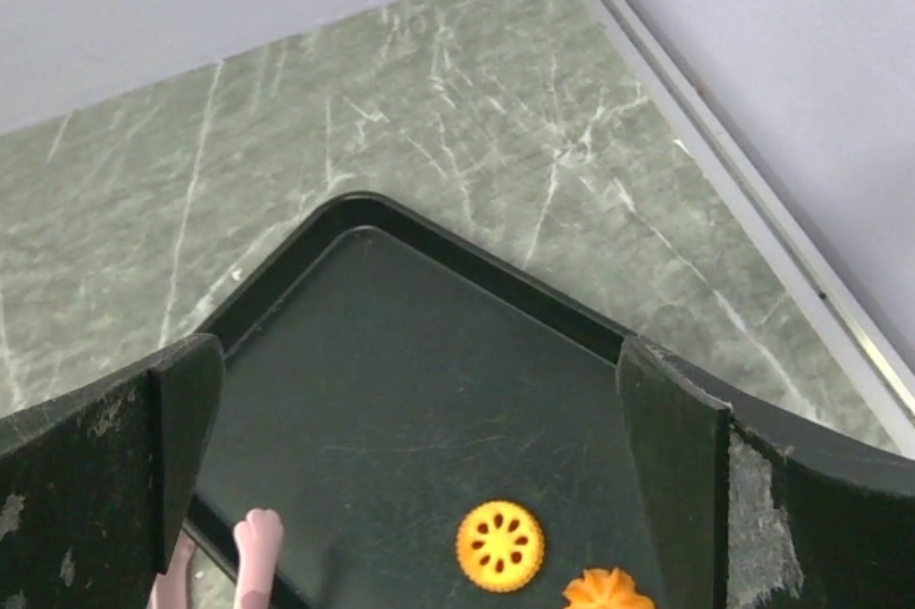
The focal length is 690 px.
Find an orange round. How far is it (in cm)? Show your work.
Position in the image: (498, 543)
Endpoints: (459, 525), (540, 566)
Size in the image = sqrt((540 - 459)^2 + (566 - 525)^2) = 91 px
Real size ≈ 4.7 cm
Depth = focal length * real size / size in the image = 690 * 4.7 / 91 = 35.6 cm
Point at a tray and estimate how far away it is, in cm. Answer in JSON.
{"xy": [394, 349], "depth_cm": 44.8}
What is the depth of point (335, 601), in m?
0.369
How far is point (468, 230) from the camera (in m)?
0.490
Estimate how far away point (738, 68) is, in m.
0.506
